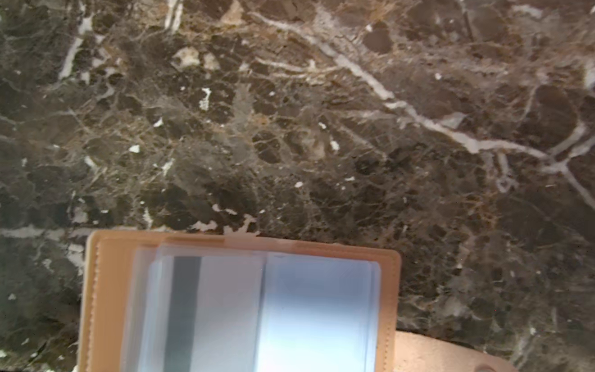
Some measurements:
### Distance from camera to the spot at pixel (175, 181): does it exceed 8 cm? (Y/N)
Y

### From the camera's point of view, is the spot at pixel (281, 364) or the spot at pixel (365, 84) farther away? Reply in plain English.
Comparing the spot at pixel (365, 84) with the spot at pixel (281, 364), the object at greater depth is the spot at pixel (365, 84).

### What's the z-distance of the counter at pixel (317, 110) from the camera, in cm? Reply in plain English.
In this image, the depth of the counter at pixel (317, 110) is roughly 18.2 cm.

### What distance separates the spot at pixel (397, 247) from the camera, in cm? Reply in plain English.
Relative to the camera, the spot at pixel (397, 247) sits at a depth of 17.1 cm.

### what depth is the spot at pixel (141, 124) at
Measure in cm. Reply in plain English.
Along the camera's viewing axis, the spot at pixel (141, 124) is 18.2 cm out.

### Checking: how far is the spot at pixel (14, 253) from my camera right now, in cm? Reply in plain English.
From where the picture was taken, the spot at pixel (14, 253) is about 17.2 cm away.

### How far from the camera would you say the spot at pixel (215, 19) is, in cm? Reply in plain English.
The spot at pixel (215, 19) sits 19.0 cm from the camera.

